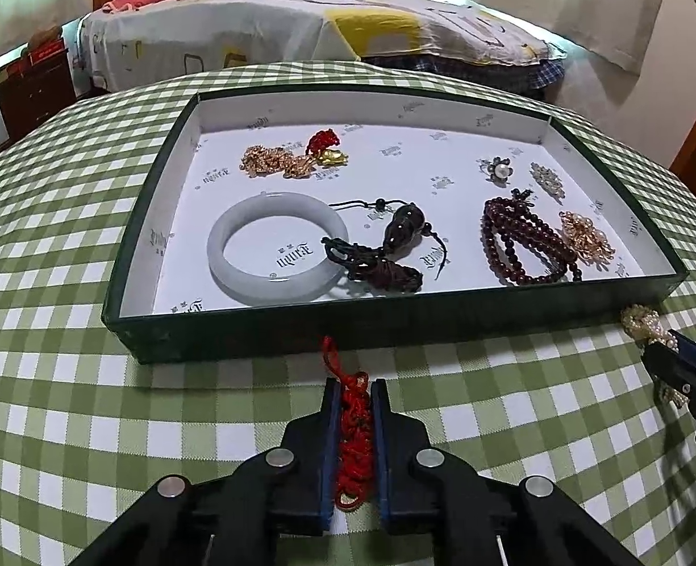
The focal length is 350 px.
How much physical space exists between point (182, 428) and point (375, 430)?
7.6 cm

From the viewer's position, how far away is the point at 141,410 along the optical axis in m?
0.115

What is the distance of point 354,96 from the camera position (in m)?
0.256

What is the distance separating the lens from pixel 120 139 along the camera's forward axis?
250mm

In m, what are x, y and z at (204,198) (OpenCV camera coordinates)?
(-0.086, -0.051, 0.195)

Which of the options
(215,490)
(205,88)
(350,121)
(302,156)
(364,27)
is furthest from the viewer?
(364,27)

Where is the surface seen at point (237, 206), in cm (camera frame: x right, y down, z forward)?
(-5.9, -4.1, 17.8)

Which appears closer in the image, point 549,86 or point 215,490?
point 215,490

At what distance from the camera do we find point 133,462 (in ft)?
0.333

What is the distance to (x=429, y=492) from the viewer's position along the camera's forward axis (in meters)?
0.067

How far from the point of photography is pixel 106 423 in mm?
109

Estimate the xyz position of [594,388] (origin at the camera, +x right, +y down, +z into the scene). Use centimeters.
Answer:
(12.3, 5.1, 13.8)

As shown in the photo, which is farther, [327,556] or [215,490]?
[327,556]

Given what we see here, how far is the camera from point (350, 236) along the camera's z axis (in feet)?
0.599

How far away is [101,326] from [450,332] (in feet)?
0.531

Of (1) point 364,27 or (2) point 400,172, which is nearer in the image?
(2) point 400,172

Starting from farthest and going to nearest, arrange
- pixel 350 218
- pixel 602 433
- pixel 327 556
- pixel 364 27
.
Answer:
1. pixel 364 27
2. pixel 350 218
3. pixel 602 433
4. pixel 327 556

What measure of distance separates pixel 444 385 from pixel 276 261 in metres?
0.096

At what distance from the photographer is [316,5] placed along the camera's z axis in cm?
45.5

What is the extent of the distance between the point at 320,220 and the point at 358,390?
0.095 metres

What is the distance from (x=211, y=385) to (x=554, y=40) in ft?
6.141

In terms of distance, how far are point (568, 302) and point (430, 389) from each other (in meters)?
0.080

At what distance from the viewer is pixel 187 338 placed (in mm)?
115
